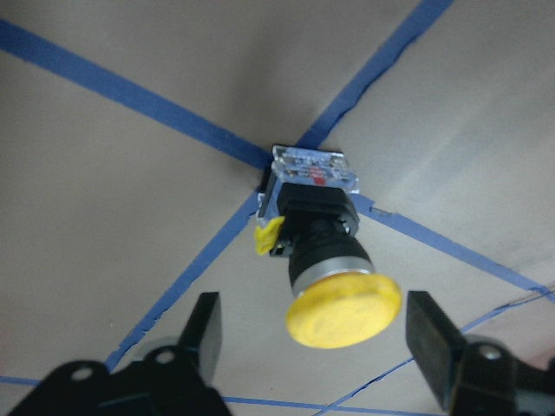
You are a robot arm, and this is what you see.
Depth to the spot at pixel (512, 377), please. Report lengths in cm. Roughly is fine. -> Close to 9 cm.
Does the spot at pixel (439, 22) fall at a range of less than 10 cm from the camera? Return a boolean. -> False
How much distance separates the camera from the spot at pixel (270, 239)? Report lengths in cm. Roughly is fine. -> The camera is 16 cm from the spot at pixel (270, 239).
